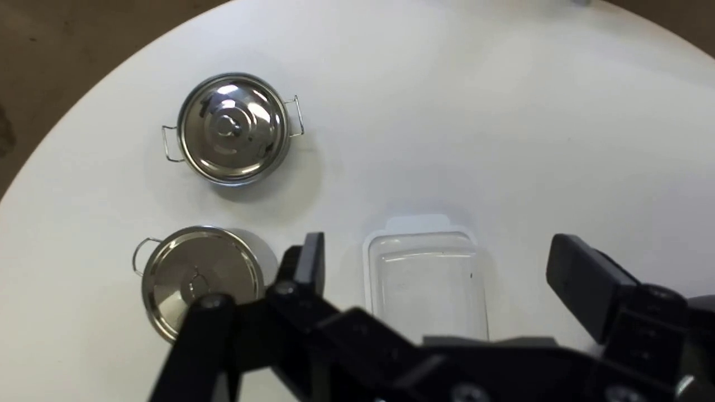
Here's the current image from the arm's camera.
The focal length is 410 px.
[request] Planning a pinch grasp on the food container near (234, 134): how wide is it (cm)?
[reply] 10.5 centimeters.
